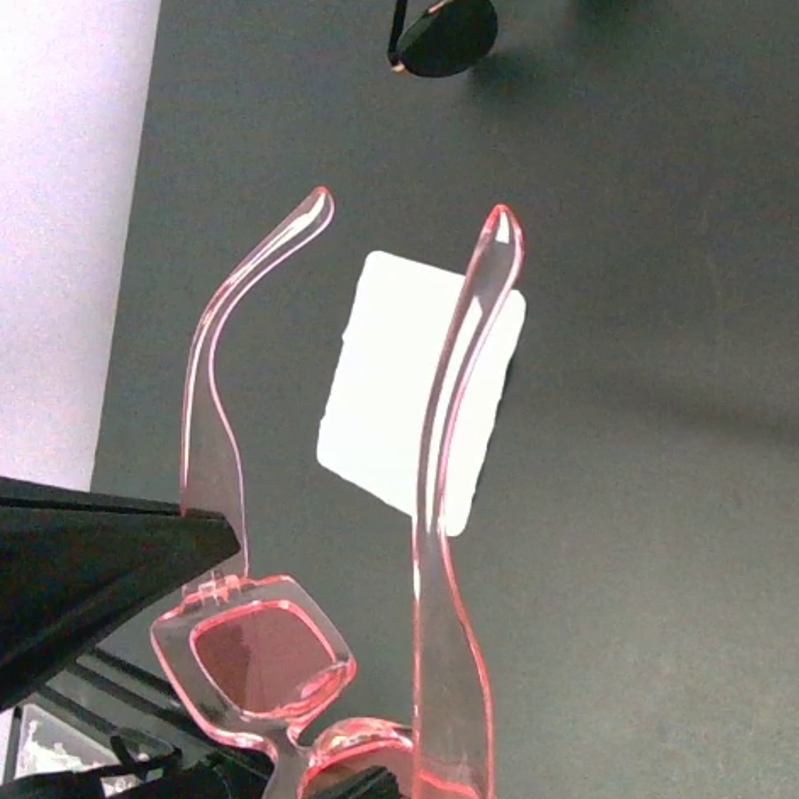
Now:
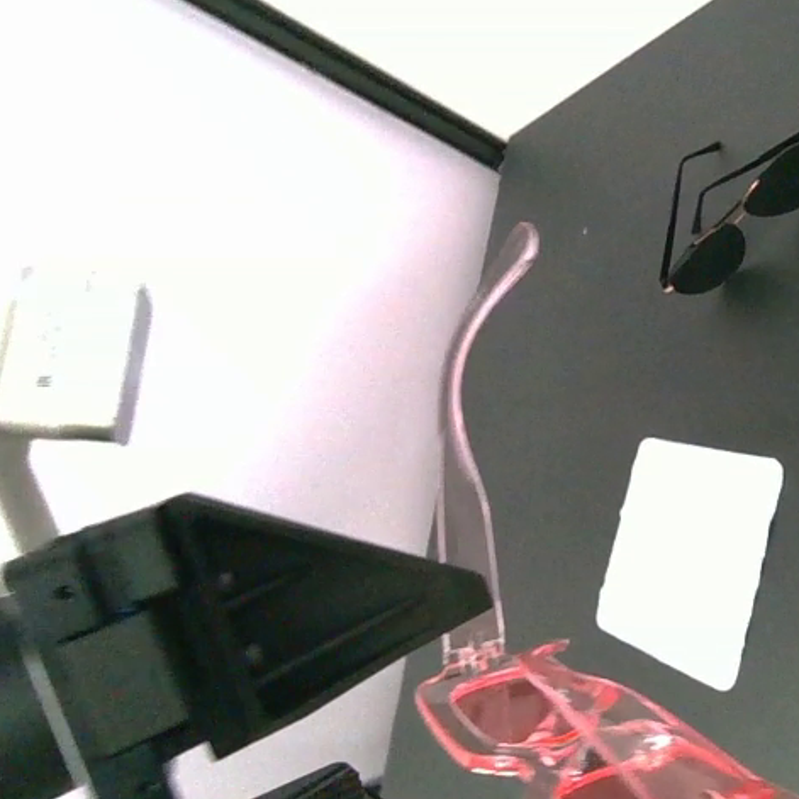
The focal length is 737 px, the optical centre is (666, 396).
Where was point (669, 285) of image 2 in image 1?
[399, 63]
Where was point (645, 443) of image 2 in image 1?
[372, 257]
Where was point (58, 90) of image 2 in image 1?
out of view
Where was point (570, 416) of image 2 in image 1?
[283, 211]
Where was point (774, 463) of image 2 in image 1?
[516, 296]
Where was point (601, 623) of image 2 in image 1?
[321, 460]
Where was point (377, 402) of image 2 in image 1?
[13, 165]
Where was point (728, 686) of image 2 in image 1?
[458, 530]
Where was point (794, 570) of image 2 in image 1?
[532, 414]
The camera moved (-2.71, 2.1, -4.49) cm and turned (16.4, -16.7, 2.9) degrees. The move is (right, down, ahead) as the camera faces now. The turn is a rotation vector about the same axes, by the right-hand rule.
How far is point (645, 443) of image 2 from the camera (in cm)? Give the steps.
Match in image 1: (372, 257)
Lens distortion: small
With the camera's turn undone = (372, 257) rotated by (-16.4, 16.7, -2.9) degrees = (603, 482)
Shift in x = 603 − 645 = -42 px
Pixels from centre = 603 − 666 = -63 px
Depth = (focal length × move right − pixels from centre × move ahead) ÷ shift = (737 × (-2.71) − (-63) × (-4.49)) ÷ (-42) = (-1997.27 − 282.87) ÷ (-42) = -2280.14 ÷ (-42) = 54.3 cm
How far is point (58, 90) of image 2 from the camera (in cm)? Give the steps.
Match in image 1: out of view, so can't triangulate
Depth ≈ 63.2 cm
